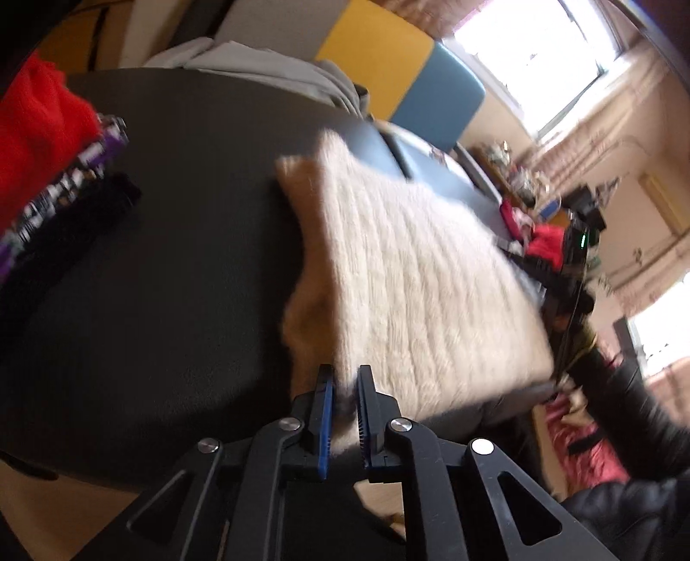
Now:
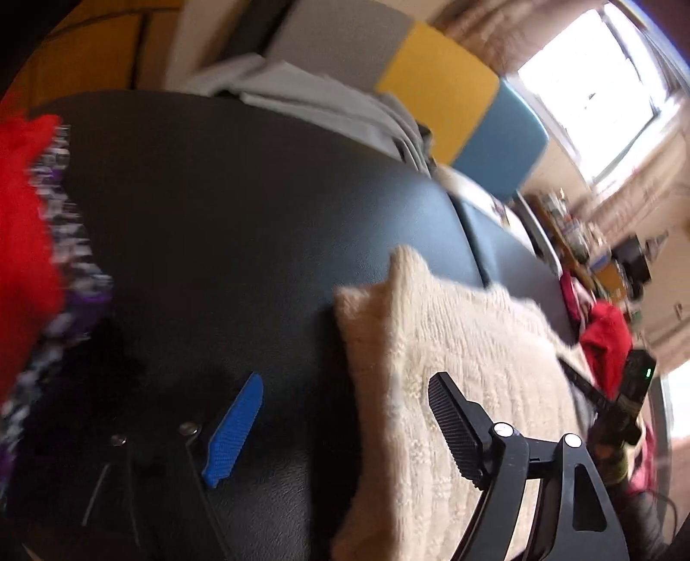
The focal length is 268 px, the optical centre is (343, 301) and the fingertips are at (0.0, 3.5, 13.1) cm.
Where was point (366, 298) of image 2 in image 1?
[299, 158]
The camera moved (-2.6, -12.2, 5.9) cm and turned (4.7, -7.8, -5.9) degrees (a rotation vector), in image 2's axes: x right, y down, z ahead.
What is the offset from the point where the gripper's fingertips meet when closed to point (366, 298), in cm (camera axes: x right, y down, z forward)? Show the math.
Match in image 1: (299, 158)
Lens distortion: too large to triangulate
Estimated depth ≈ 18.0 cm
Right of the camera = (x - centre x) * depth / focal length = (366 - 343) * 18.0 / 268 = 1.5 cm
Down from the camera = (y - centre y) * depth / focal length = (298 - 301) * 18.0 / 268 = -0.2 cm
From the fingertips = (right, down, depth) - fingertips = (1.5, -0.2, 18.0) - (0.0, 3.5, 13.1) = (1.5, -3.7, 4.9) cm
Would the fingertips close on that exact spot? no
